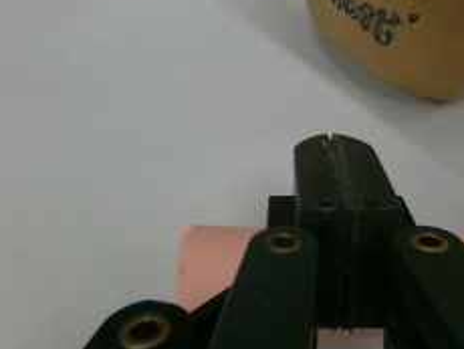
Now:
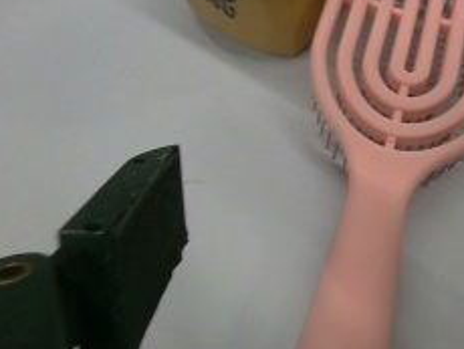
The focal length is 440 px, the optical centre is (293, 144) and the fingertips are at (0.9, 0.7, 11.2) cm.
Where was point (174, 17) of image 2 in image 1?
[289, 32]
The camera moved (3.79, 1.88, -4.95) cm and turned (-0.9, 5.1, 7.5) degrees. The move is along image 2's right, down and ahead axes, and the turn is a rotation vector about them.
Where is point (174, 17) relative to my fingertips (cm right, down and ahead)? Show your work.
In image 1: (289, 32)
Lens distortion: small
With the camera's turn undone = (289, 32) rotated by (0.9, -5.1, -7.5) degrees = (234, 28)
Disparity in x = 234 - 174 = 60 px
Pixels from centre = 234 - 293 = -59 px
Depth = (focal length * move right - pixels from centre * move ahead) / disparity = (440 * 3.79 - (-59) * (-4.95)) / 60 = (1667.6 - 292.05) / 60 = 1375.55 / 60 = 22.9 cm
Right of the camera = (x - centre x) * depth / focal length = (174 - 293) * 22.9 / 440 = -6.2 cm
Down from the camera = (y - centre y) * depth / focal length = (17 - 144) * 22.9 / 440 = -6.6 cm
Offset = (right, down, depth) - fingertips = (-6.2, -6.6, 22.9) - (0.9, 0.7, 11.2) = (-7.1, -7.3, 11.7) cm
Between the fingers? no
